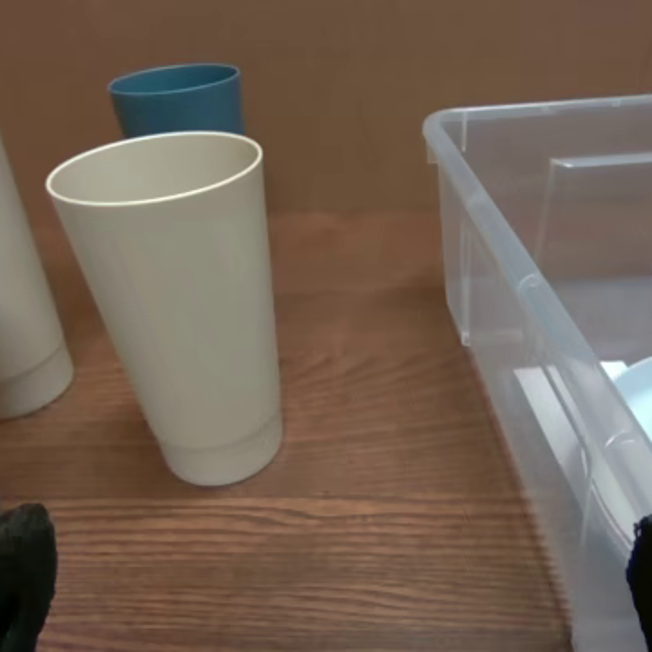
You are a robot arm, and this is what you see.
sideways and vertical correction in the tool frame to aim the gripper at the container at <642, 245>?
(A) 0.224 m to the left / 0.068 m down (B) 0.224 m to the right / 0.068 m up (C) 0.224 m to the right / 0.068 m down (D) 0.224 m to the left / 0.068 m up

(C) 0.224 m to the right / 0.068 m down

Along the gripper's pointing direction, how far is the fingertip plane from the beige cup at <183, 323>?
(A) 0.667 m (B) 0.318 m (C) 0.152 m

(C) 0.152 m

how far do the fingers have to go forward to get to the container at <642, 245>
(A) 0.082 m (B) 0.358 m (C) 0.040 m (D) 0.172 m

(B) 0.358 m

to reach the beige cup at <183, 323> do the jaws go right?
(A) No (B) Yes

(A) No

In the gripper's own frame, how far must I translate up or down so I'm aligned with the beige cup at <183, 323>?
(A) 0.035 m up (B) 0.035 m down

(B) 0.035 m down

